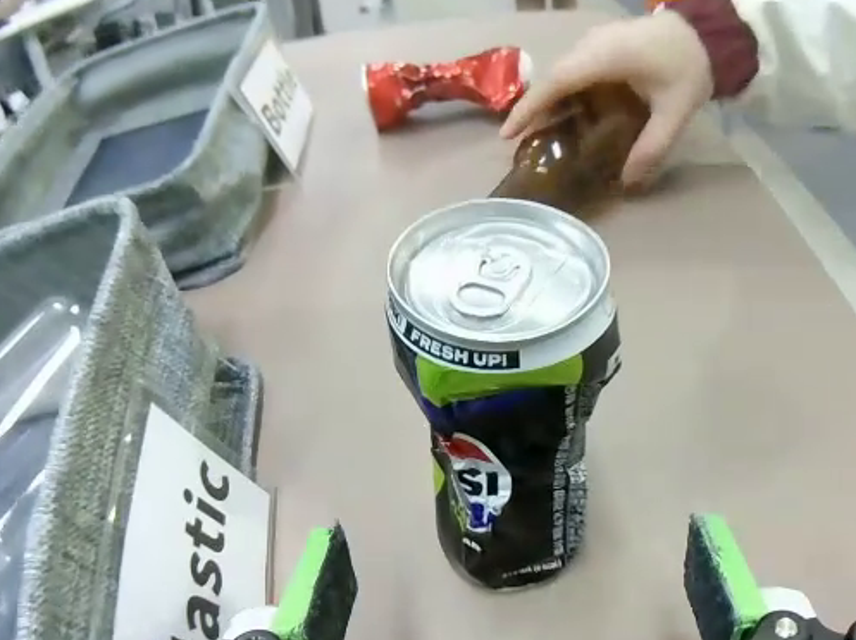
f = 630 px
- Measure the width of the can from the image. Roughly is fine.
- About 5 cm.
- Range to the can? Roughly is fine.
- About 14 cm.
